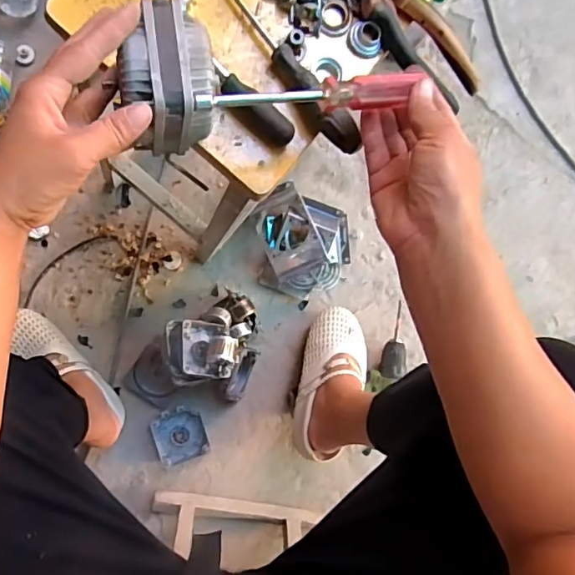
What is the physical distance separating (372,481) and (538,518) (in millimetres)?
171

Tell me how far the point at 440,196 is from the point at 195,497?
0.645 meters

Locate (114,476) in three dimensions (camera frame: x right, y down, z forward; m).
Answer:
(-0.288, 0.314, 0.793)

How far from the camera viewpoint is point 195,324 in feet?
2.517

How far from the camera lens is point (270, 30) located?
0.448m

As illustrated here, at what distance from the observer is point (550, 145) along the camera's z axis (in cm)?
99.0

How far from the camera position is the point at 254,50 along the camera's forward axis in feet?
1.450

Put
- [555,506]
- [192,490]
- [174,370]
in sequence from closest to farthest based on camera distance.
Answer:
[555,506], [174,370], [192,490]

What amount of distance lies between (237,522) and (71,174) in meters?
0.699

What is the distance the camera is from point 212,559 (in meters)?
0.470

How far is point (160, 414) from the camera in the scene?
79.5 centimetres

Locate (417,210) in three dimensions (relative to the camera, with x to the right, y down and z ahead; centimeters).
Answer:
(8.4, -5.0, 35.1)

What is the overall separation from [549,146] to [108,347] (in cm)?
86.0

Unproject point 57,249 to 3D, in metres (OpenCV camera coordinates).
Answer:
(-0.382, -0.063, 0.802)

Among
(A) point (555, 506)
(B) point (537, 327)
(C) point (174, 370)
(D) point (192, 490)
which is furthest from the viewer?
(B) point (537, 327)

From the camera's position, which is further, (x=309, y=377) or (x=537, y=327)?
(x=537, y=327)

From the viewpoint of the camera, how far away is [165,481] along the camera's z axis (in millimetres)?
802

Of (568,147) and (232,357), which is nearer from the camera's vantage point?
(232,357)

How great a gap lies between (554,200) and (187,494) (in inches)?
32.57

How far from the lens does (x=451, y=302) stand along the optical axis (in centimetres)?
34.1

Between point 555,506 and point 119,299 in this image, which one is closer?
point 555,506

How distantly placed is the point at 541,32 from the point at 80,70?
37.54 inches

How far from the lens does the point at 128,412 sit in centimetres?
80.5
